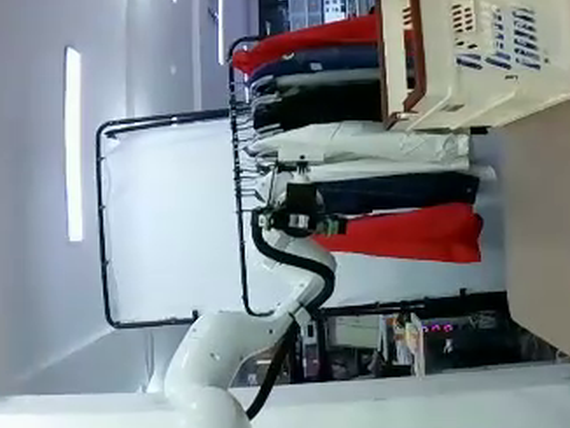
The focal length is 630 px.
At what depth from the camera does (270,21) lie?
24.336 ft

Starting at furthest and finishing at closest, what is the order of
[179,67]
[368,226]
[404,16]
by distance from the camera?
[179,67], [368,226], [404,16]

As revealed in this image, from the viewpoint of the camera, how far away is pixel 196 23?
6592 mm

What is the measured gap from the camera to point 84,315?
3519 mm

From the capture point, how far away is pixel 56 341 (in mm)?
3093

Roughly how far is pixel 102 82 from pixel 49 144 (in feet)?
3.59

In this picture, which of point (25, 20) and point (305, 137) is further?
point (25, 20)

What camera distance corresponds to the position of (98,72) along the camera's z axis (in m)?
4.17

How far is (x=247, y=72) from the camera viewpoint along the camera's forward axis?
2206mm

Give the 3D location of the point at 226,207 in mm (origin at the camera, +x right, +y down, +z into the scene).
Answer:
(-271, -35, 2902)

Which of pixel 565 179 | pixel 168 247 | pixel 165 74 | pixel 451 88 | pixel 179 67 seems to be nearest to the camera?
pixel 451 88

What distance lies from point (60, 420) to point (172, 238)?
113.4 centimetres

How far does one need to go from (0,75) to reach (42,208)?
74.7 centimetres

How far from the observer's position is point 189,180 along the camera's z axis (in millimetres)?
2945

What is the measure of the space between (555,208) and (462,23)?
0.995 ft

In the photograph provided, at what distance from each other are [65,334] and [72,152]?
1.06 m

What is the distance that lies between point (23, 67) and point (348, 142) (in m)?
1.93

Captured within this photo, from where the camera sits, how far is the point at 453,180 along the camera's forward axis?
2032mm

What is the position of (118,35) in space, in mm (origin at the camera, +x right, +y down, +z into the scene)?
(-1297, -1381, 4624)

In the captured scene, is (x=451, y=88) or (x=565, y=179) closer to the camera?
(x=451, y=88)

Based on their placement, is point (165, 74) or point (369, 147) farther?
point (165, 74)

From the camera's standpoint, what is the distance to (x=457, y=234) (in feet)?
7.05

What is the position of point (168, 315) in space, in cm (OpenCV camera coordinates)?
(-54.6, 45.9, 287.0)
